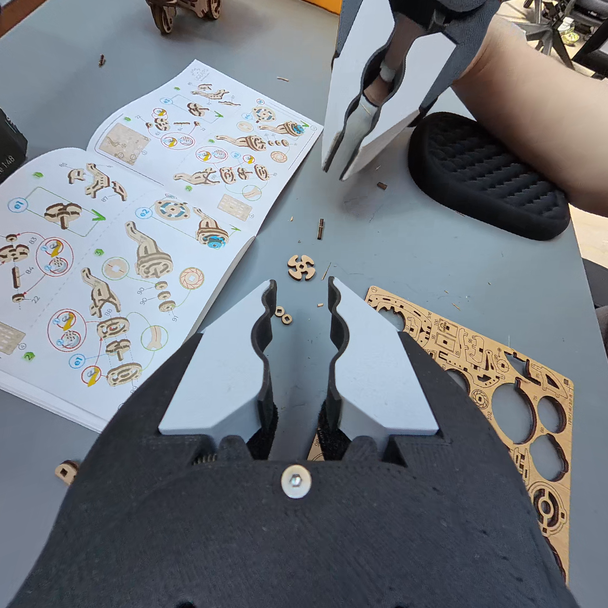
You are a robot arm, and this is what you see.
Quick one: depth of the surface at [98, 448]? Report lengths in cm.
The camera is 6.0cm from the surface at [98, 448].

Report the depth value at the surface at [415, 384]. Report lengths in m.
0.074m from the camera.

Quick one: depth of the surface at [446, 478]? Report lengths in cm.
The camera is 5.4cm from the surface at [446, 478].

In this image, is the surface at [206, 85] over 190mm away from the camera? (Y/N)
Y.

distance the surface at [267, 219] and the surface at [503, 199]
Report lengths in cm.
That's roughly 23.2cm.

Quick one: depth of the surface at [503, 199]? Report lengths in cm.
Estimated at 25.0cm.

